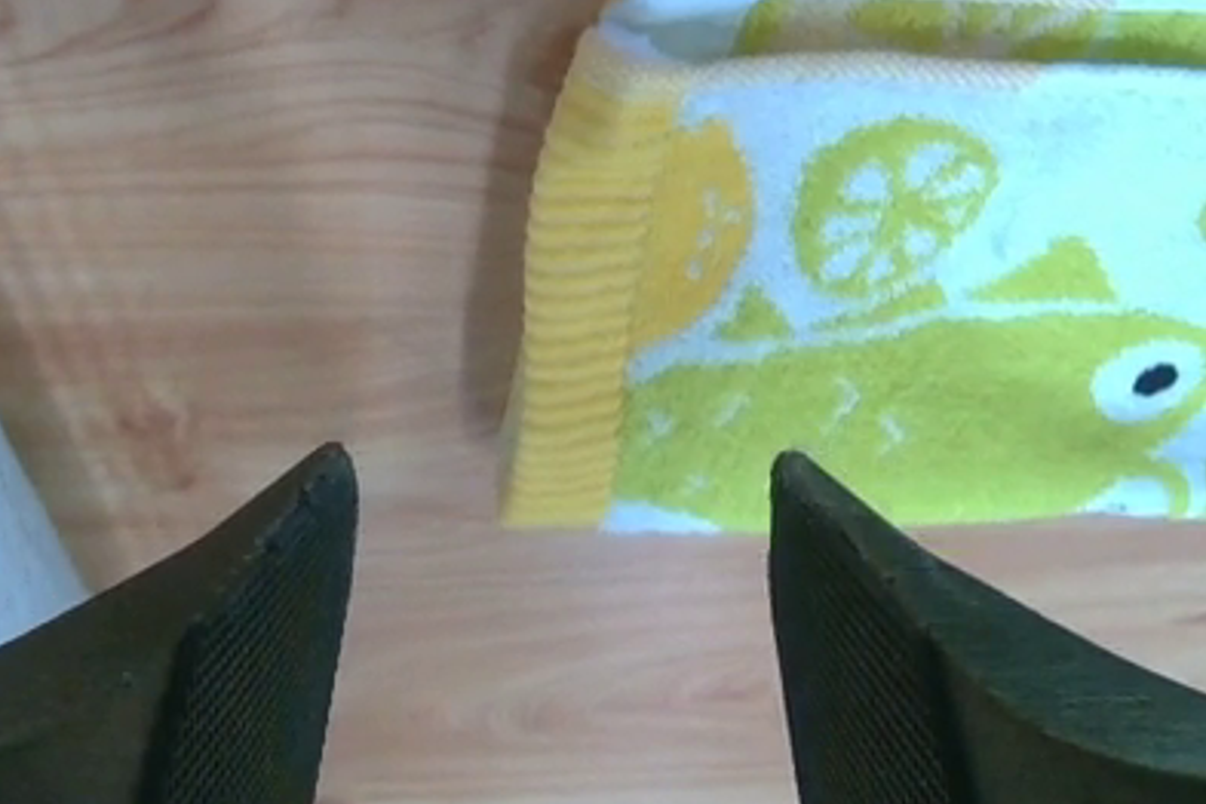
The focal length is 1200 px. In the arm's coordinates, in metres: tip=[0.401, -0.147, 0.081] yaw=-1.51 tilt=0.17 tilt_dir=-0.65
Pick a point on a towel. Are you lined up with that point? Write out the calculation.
Towel: at (1023, 240)
Spot straight below the gripper: (527, 228)
Offset right in the image: about 0.087 m
Offset up in the image: about -0.015 m
Image right, in the arm's axes = (cos(yaw), sin(yaw)) = (cos(-1.51), sin(-1.51)) = (0.061, -0.998)
Image up, in the arm's axes = (-sin(yaw), cos(yaw)) = (0.998, 0.061)
Move = offset right * image right + offset up * image up = 0.087 * (0.061, -0.998) + (-0.015) * (0.998, 0.061) = (-0.010, -0.088) m
New position = tip + move = (0.401, -0.147) + (-0.010, -0.088) = (0.391, -0.235) m
Distance to move = sqrt((-0.010)^2 + (-0.088)^2) = 0.089 m
Lined up (within 0.02 m)? 0.089 >= 0.02, so no
